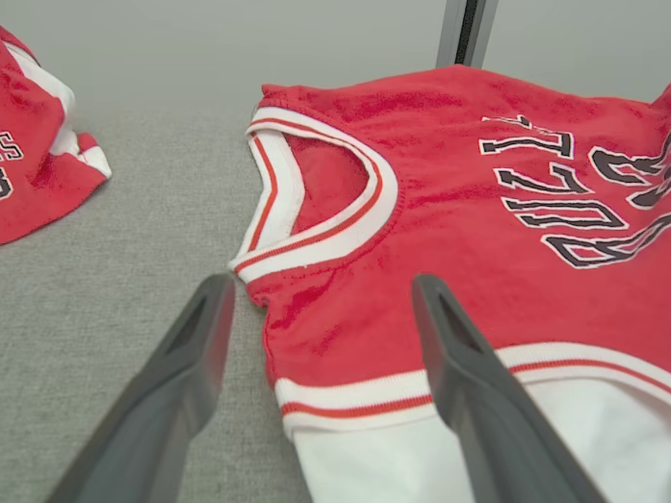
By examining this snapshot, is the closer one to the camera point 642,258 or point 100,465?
point 100,465

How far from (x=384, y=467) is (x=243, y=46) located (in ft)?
2.116

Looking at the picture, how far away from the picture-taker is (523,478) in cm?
5.9

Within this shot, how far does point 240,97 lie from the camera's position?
69.9 centimetres

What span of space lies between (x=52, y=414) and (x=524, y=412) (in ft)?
0.512

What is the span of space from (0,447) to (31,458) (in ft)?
0.040

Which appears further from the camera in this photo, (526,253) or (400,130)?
(400,130)

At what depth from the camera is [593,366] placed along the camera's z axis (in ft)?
0.494

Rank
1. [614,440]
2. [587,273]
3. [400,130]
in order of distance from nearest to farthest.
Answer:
[614,440], [587,273], [400,130]

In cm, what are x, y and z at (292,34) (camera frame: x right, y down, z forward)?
(-5.8, -29.5, 66.1)

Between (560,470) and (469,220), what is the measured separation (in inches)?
7.40

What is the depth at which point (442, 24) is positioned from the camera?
676mm

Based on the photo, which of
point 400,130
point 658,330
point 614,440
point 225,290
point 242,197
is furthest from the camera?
point 400,130

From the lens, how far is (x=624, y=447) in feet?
0.455

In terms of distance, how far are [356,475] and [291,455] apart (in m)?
0.023

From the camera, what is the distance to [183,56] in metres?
0.662

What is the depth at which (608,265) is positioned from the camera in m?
0.207

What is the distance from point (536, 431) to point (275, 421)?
109mm

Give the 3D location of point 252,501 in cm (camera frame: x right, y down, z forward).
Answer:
(-2.5, 7.6, 13.6)

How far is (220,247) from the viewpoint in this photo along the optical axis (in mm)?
226

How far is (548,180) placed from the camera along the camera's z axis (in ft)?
0.887

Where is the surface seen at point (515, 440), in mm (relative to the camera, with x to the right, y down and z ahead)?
(25, 27, 63)

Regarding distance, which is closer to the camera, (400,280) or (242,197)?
(400,280)
